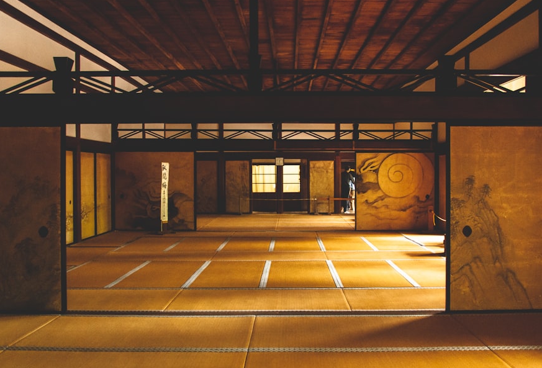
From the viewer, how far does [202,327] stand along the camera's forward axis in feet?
14.6

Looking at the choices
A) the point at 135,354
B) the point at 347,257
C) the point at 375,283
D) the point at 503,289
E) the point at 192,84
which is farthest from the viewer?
the point at 192,84

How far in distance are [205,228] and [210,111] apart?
7.80 m

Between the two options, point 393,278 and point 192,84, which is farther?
point 192,84

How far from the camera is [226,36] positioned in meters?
8.68

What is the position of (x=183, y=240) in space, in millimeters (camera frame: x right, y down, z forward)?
(-2193, 1415, 10523)

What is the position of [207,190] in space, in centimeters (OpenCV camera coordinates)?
(-259, 28, 1720)

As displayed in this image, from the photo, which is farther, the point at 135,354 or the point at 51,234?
the point at 51,234

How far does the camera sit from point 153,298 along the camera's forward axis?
5521 mm

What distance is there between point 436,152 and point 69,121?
10.0 m

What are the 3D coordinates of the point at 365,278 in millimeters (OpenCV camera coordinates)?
(1462, 1463, 6542)

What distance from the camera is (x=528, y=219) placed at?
496 centimetres

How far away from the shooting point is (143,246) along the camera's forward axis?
9664 millimetres

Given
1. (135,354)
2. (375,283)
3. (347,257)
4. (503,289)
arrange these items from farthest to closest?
1. (347,257)
2. (375,283)
3. (503,289)
4. (135,354)

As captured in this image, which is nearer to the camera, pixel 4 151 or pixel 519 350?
pixel 519 350

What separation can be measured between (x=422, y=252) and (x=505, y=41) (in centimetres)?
426

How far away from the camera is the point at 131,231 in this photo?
39.4ft

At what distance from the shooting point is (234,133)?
16.4 meters

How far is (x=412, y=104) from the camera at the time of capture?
17.3ft

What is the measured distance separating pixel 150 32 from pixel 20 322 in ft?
19.5

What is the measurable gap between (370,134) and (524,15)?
8120 mm

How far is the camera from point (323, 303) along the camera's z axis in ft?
17.3

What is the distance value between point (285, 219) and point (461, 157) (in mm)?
10443
